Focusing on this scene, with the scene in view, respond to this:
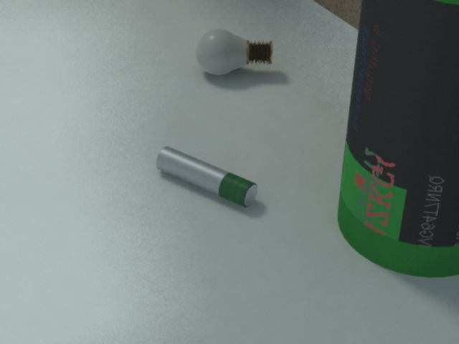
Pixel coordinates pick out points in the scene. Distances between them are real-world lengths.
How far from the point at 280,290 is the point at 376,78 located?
8.4cm

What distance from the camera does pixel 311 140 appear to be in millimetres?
429

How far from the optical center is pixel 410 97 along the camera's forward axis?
1.043ft

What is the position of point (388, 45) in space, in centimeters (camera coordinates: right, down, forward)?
(5.1, -4.1, 31.5)

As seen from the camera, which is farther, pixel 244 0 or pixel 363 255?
pixel 244 0

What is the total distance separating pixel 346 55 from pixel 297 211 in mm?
130

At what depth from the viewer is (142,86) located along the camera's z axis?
462 millimetres

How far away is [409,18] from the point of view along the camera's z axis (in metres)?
0.304

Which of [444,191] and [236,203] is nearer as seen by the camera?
[444,191]

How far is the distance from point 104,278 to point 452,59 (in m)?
0.146

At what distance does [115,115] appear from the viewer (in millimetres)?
441

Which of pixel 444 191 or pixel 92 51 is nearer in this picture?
pixel 444 191

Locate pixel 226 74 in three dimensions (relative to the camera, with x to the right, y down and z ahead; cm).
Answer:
(-0.2, -4.8, 47.3)

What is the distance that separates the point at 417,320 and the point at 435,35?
0.102 metres

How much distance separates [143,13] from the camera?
0.521m

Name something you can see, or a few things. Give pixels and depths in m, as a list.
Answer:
- bulb (229,51): 0.458 m

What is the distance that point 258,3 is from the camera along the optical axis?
1.751 feet

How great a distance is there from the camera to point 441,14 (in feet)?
0.975
